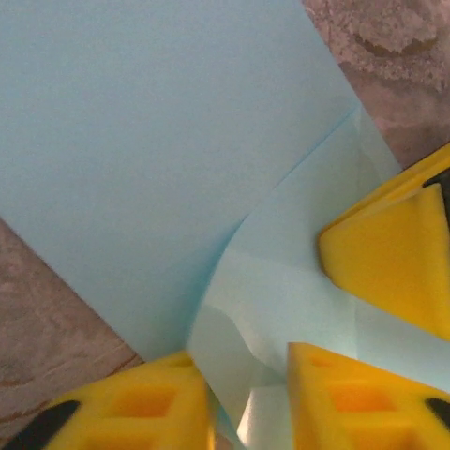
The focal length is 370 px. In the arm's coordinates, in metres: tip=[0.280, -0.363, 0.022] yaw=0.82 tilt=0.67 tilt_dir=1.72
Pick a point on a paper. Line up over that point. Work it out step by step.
Paper: pixel (270, 297)
Going straight down, the gripper lands at: (249, 363)
Offset right in the image ~ 0.008 m
Offset up in the image ~ 0.017 m
Image right, in the arm's axes = (cos(yaw), sin(yaw)) = (cos(0.82), sin(0.82)) = (0.682, 0.731)
Image up, in the arm's axes = (-sin(yaw), cos(yaw)) = (-0.731, 0.682)
Move = offset right * image right + offset up * image up = 0.008 * (0.682, 0.731) + 0.017 * (-0.731, 0.682) = (-0.007, 0.017) m
Goal = tip + move = (0.280, -0.363) + (-0.007, 0.017) = (0.273, -0.346) m
Distance to move = sqrt((-0.007)**2 + 0.017**2) = 0.018 m
Lined up already (within 0.02 m)? 0.018 < 0.02, so yes
